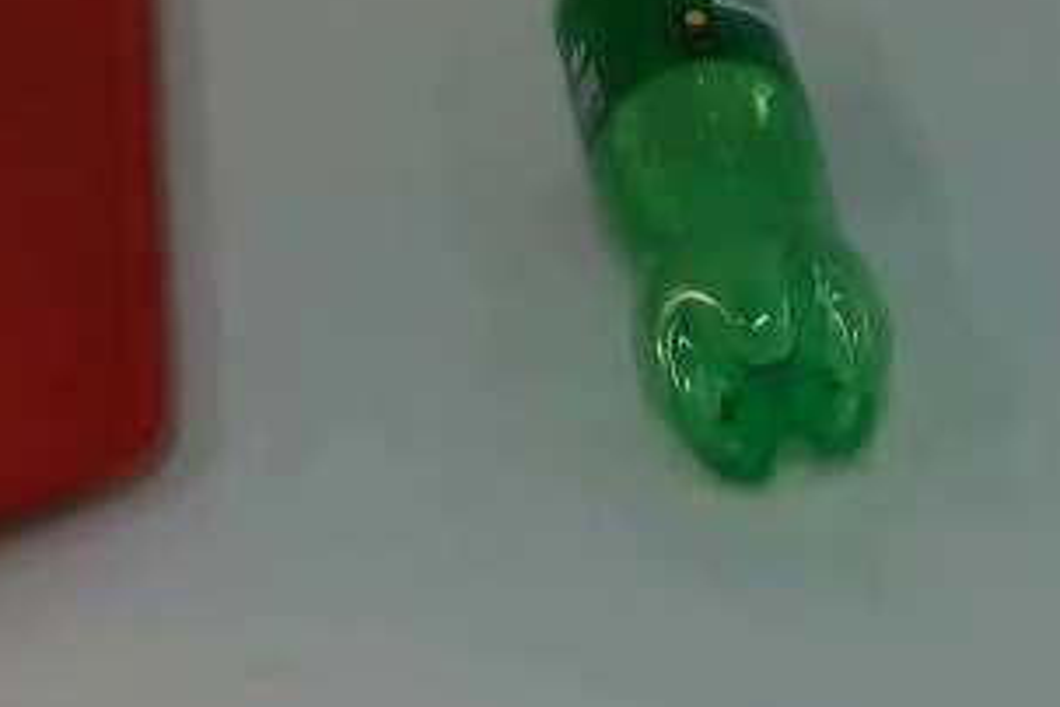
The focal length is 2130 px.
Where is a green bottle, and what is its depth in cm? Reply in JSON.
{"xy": [760, 330], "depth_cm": 48.6}
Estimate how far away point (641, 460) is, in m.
0.526
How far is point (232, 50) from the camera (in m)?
0.646
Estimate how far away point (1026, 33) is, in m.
0.631
